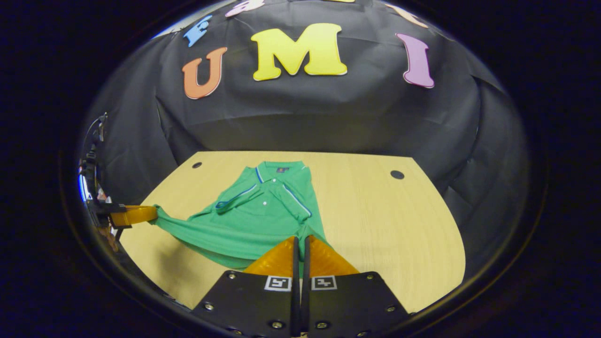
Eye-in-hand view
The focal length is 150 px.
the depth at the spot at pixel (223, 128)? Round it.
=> 60 cm
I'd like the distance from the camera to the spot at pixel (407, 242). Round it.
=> 24 cm
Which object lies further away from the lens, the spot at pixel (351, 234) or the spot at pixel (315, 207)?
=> the spot at pixel (315, 207)
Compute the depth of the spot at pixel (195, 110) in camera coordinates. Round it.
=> 55 cm
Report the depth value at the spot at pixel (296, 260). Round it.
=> 9 cm
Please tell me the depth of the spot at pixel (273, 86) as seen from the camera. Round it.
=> 47 cm
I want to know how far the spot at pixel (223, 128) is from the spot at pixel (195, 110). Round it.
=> 21 cm
